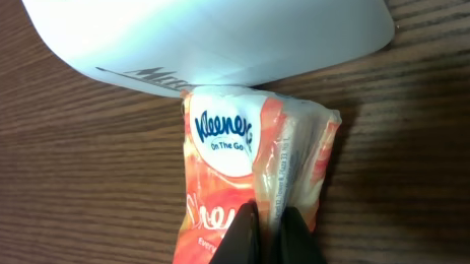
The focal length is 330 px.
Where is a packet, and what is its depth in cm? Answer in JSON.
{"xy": [260, 134], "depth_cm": 9.0}
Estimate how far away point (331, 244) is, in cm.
11.3
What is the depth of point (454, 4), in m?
0.10
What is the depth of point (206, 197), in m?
0.11
